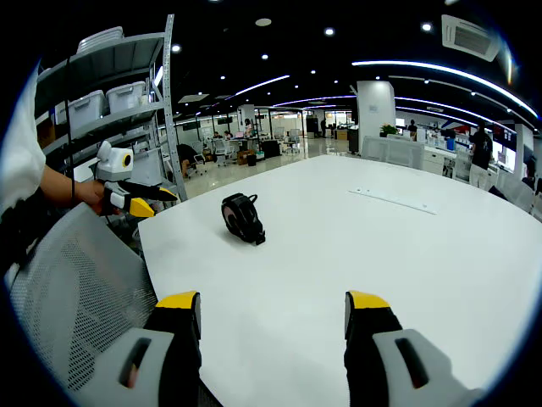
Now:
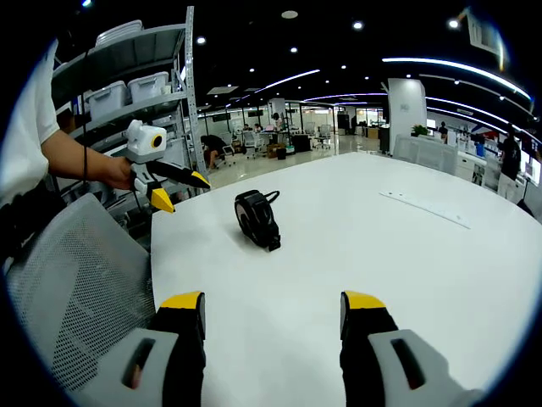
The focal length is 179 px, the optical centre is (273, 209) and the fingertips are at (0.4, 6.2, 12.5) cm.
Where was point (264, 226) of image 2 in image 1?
[250, 224]
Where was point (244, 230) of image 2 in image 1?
[231, 229]
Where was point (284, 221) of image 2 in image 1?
[265, 220]
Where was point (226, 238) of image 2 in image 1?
[214, 238]
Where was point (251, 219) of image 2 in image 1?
[239, 218]
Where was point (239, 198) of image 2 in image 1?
[226, 201]
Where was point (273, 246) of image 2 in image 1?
[259, 240]
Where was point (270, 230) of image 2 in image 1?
[255, 227]
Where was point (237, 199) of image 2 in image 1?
[224, 202]
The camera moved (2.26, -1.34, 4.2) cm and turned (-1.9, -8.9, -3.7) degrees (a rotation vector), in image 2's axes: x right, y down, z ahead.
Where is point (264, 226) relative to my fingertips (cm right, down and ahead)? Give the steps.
In image 1: (250, 224)
Lens distortion: small
With the camera's turn undone = (250, 224) rotated by (1.9, 8.9, 3.7) degrees = (277, 217)
Shift in x = 277 − 264 = 13 px
Pixels from centre = 277 − 273 = 4 px
Depth = (focal length × move right − pixels from centre × move ahead) / shift = (179 × 2.26 − 4 × 4.2) / 13 = (404.54 − 16.8) / 13 = 387.74 / 13 = 29.8 cm
Right of the camera = (x − centre x) × depth / focal length = (264 − 273) × 29.8 / 179 = -1.5 cm
Down from the camera = (y − centre y) × depth / focal length = (226 − 209) × 29.8 / 179 = 2.8 cm
From the fingertips = (right, down, depth) − fingertips = (-1.5, 2.8, 29.8) − (0.4, 6.2, 12.5) = (-1.9, -3.4, 17.3) cm
Between the fingers? no
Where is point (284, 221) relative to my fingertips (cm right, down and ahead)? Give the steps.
In image 1: (265, 220)
Lens distortion: small
With the camera's turn undone = (265, 220) rotated by (1.9, 8.9, 3.7) degrees = (292, 214)
Shift in x = 292 − 284 = 8 px, too small to triangulate
Estimated depth ≈ 37.4 cm
Right of the camera = (x − centre x) × depth / focal length = (284 − 273) × 37.4 / 179 = 2.3 cm
Down from the camera = (y − centre y) × depth / focal length = (221 − 209) × 37.4 / 179 = 2.5 cm
From the fingertips = (right, down, depth) − fingertips = (2.3, 2.5, 37.4) − (0.4, 6.2, 12.5) = (1.9, -3.7, 24.9) cm
Between the fingers? no
